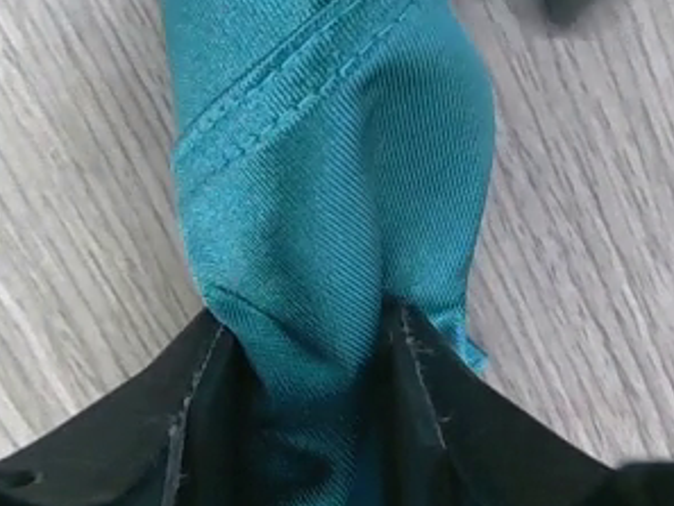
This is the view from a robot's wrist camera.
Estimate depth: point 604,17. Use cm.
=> 14.6
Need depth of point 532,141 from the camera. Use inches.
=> 5.9
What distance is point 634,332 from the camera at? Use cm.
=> 16.3
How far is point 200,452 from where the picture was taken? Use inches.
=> 3.5
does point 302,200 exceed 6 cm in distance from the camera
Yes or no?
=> Yes
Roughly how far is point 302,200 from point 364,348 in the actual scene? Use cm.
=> 2.6
